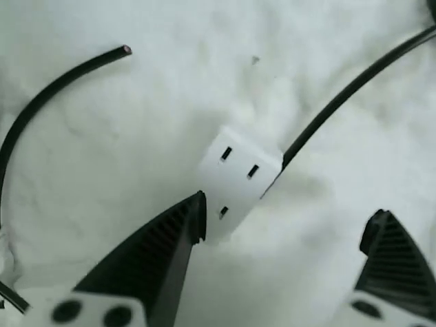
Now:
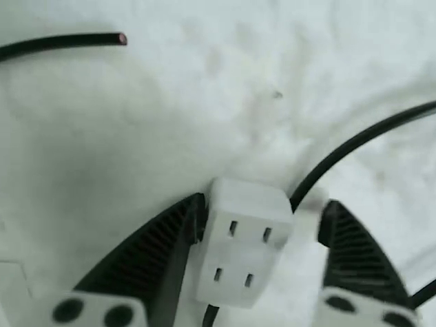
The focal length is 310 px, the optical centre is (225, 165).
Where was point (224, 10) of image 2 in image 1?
[198, 4]
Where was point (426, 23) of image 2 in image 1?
out of view
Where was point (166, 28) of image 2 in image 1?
[158, 32]
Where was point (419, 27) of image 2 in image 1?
out of view
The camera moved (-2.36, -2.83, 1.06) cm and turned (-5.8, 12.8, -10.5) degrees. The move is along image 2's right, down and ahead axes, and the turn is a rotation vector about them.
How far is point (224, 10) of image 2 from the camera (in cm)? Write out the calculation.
Same point in image 1: (198, 4)
Lens distortion: small
Corrected for the turn = (198, 4) rotated by (5.8, -12.8, 10.5) degrees = (159, -54)
Disparity in x = 159 - 224 = -65 px
Pixels from centre = 159 - 225 = -66 px
Depth = (focal length * move right - pixels from centre * move ahead) / disparity = (310 * (-2.36) - (-66) * 1.06) / (-65) = (-731.6 - (-69.96)) / (-65) = -661.64 / (-65) = 10.2 cm
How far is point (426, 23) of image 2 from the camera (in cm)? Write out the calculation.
Same point in image 1: out of view, so can't triangulate
Depth ≈ 10.7 cm
